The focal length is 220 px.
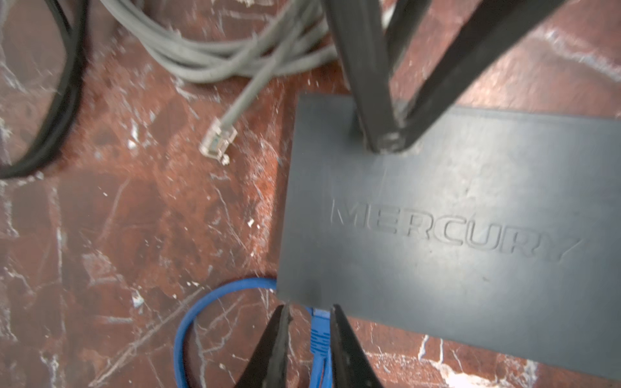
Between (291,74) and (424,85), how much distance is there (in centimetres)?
8.7

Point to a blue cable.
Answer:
[187,323]

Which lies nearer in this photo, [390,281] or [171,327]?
[390,281]

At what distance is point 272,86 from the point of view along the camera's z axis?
0.135 metres

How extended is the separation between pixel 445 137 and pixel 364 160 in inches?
1.42

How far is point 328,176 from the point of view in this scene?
0.353 feet

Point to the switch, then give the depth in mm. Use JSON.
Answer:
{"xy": [452, 218], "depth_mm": 100}

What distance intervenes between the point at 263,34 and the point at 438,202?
4.65 inches

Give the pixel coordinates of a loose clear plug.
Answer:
(217, 138)

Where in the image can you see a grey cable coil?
(234, 49)

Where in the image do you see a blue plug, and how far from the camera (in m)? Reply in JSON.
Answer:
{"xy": [320, 333], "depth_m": 0.123}

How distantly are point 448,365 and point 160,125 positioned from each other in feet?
0.766

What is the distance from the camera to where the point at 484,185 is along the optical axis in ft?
0.319

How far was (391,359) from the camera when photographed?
136 millimetres

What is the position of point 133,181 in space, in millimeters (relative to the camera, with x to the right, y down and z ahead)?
(-127, -8, 157)

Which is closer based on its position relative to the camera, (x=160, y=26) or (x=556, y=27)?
(x=556, y=27)

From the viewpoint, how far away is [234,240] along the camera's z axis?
147mm

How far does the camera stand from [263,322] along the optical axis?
14.9cm

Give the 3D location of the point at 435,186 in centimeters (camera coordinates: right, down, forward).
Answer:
(5.8, -0.3, 10.0)

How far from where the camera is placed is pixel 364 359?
65 mm

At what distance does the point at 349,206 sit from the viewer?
107mm

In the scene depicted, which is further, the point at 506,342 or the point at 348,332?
the point at 506,342
